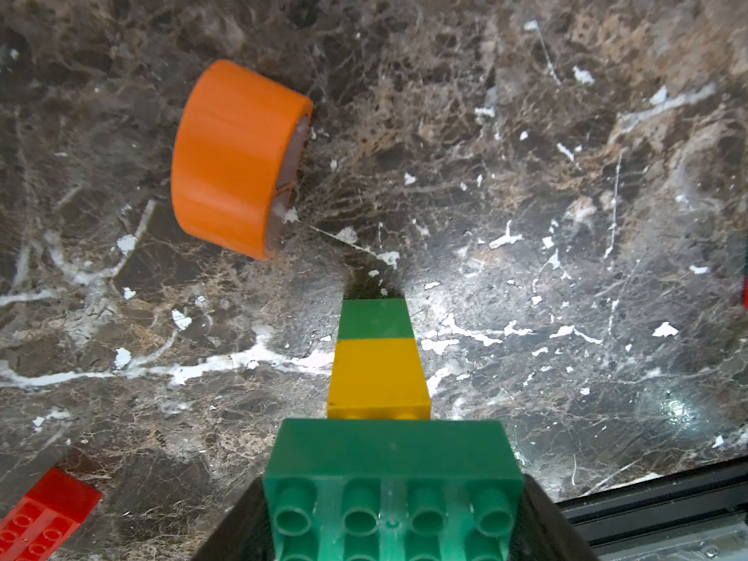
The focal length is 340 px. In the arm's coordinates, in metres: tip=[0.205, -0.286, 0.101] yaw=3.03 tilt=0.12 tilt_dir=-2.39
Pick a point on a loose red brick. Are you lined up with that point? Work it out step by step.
Loose red brick: at (37, 524)
Going straight down, the gripper lands at: (389, 495)
Offset right in the picture ≈ -0.191 m
Offset up in the picture ≈ -0.093 m
Picture right, in the arm's axes = (cos(yaw), sin(yaw)) = (cos(3.03), sin(3.03)) = (-0.994, 0.111)
Picture up, in the arm's axes = (-sin(yaw), cos(yaw)) = (-0.111, -0.994)
Move = offset right × picture right + offset up × picture up = -0.191 × (-0.994, 0.111) + (-0.093) × (-0.111, -0.994) = (0.200, 0.071) m
Target = tip + move = (0.205, -0.286) + (0.200, 0.071) = (0.405, -0.215) m
Distance to move = √(0.200² + 0.071²) = 0.212 m
Lined up (within 0.02 m)? 0.212 ≥ 0.02, so no
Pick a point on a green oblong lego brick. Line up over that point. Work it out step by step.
Green oblong lego brick: at (394, 472)
Going straight down, the gripper lands at: (389, 495)
Offset right in the picture ≈ 0.001 m
Offset up in the picture ≈ 0.017 m
Picture right, in the arm's axes = (cos(yaw), sin(yaw)) = (cos(3.03), sin(3.03)) = (-0.994, 0.111)
Picture up, in the arm's axes = (-sin(yaw), cos(yaw)) = (-0.111, -0.994)
Move = offset right × picture right + offset up × picture up = 0.001 × (-0.994, 0.111) + 0.017 × (-0.111, -0.994) = (-0.003, -0.017) m
Target = tip + move = (0.205, -0.286) + (-0.003, -0.017) = (0.202, -0.303) m
Distance to move = √((-0.003)² + (-0.017)²) = 0.017 m
Lined up already (within 0.02 m)? 0.017 < 0.02, so yes
